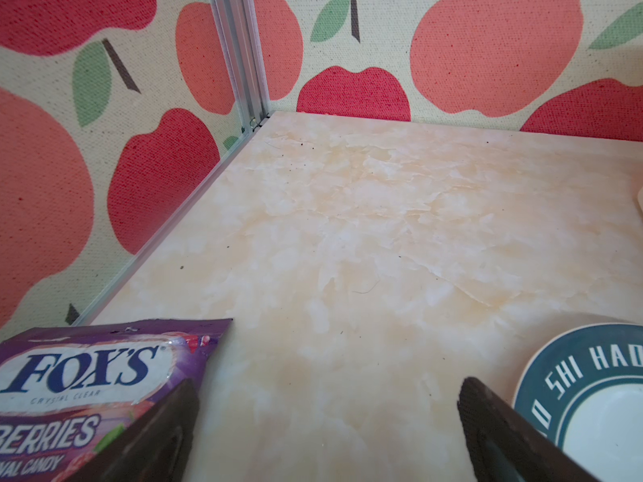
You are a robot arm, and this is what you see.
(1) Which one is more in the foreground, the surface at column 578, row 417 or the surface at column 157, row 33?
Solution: surface at column 578, row 417
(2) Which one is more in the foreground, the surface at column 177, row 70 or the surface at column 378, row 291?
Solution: surface at column 378, row 291
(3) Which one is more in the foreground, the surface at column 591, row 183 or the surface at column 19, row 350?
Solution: surface at column 19, row 350
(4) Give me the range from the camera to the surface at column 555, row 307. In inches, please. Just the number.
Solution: 7.2
